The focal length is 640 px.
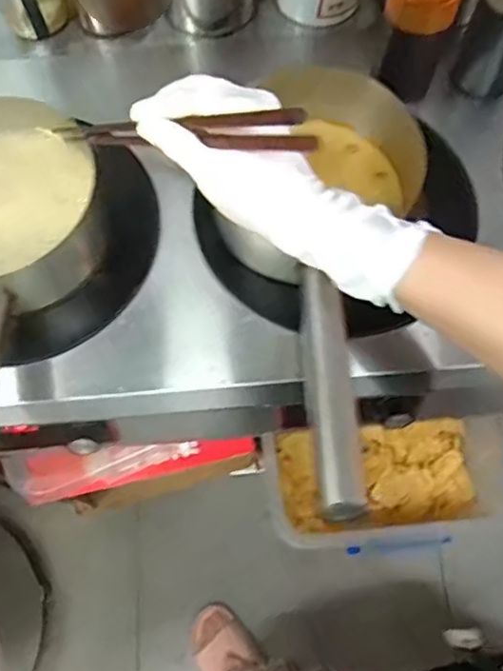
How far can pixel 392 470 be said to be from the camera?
0.895m

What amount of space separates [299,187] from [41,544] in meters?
1.093

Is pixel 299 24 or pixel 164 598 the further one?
pixel 164 598

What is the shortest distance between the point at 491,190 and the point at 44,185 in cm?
45.5

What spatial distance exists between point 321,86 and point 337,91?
17mm

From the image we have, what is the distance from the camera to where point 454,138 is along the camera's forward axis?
2.275 feet

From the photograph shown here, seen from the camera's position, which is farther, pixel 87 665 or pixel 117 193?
pixel 87 665

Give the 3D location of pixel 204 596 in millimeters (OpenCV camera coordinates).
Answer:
(-91, 502, 1245)

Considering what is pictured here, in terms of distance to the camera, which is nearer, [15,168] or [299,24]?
[15,168]

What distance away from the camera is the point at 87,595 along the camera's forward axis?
1.232m

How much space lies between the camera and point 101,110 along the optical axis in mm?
816

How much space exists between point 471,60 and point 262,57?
0.246 metres

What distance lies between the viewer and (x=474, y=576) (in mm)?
1301

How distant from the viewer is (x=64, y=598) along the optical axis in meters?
1.230

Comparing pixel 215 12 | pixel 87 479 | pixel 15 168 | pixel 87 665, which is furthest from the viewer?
pixel 87 665

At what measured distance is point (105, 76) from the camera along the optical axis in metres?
0.788

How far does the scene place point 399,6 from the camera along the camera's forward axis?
0.575m

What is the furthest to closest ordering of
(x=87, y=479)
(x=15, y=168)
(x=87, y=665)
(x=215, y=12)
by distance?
(x=87, y=665) > (x=87, y=479) > (x=215, y=12) > (x=15, y=168)

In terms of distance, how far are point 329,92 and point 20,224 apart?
0.335m

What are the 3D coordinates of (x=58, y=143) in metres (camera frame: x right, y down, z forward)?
(-0.194, -0.193, 0.630)

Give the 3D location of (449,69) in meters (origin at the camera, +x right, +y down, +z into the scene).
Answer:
(0.217, -0.292, 0.691)

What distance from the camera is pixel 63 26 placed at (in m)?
0.744

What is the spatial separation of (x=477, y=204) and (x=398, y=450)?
405 millimetres
